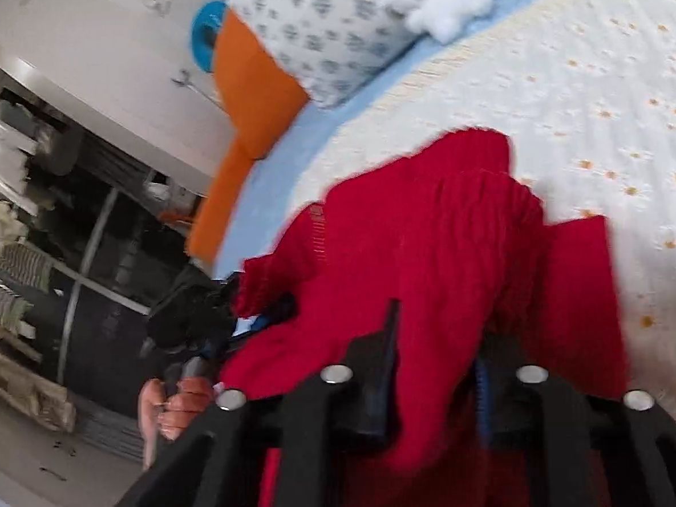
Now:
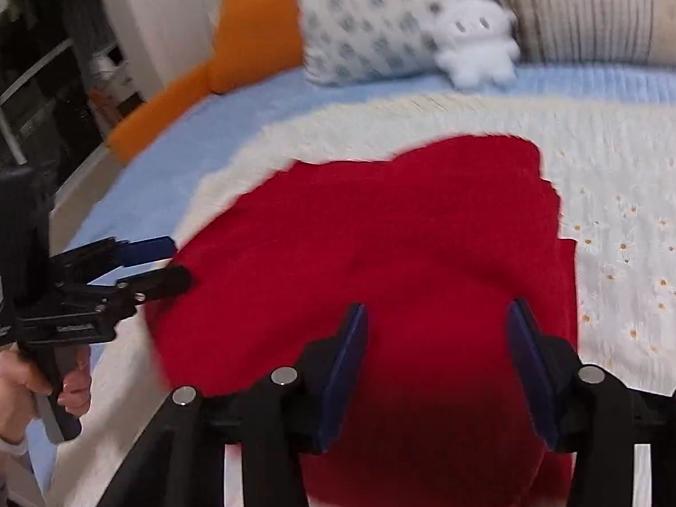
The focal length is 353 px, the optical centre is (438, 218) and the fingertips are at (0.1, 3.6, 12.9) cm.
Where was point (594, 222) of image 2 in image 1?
[631, 155]
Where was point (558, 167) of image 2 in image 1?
[574, 86]
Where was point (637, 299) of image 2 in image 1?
out of view
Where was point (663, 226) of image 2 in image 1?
out of view
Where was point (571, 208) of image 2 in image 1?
[596, 145]
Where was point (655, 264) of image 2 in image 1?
out of view
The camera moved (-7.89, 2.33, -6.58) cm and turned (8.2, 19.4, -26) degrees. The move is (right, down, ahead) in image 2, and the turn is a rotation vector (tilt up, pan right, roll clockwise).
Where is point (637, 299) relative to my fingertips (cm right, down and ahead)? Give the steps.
Same point in image 1: out of view, so can't triangulate
Depth by eye: about 19.6 cm
Right of the camera: about 12.8 cm
Down from the camera: about 5.2 cm
Offset = (right, down, depth) - fingertips = (12.8, 5.2, 19.6) - (0.1, 3.6, 12.9) = (12.7, 1.6, 6.7) cm
Between the fingers? no
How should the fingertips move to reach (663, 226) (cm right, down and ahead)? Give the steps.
Same point in image 1: out of view, so can't triangulate
Depth by eye: about 23.5 cm
Right of the camera: about 17.6 cm
Down from the camera: about 0.7 cm
Offset = (right, down, depth) - fingertips = (17.6, 0.7, 23.5) - (0.1, 3.6, 12.9) = (17.5, -2.9, 10.6) cm
Between the fingers? no
